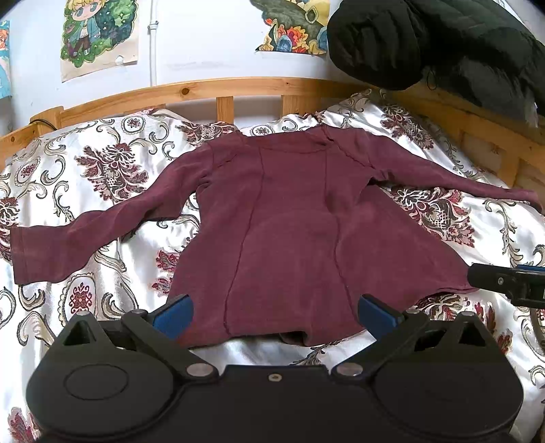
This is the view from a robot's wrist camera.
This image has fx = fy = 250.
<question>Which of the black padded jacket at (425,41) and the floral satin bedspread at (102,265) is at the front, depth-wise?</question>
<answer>floral satin bedspread</answer>
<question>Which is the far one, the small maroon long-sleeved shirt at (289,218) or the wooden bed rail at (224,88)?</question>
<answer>wooden bed rail</answer>
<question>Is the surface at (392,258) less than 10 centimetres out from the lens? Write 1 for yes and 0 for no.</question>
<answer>0</answer>
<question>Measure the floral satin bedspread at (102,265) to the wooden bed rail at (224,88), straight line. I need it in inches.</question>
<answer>22</answer>
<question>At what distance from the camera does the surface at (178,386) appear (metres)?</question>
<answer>0.05</answer>
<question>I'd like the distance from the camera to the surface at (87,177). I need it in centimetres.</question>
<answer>34</answer>
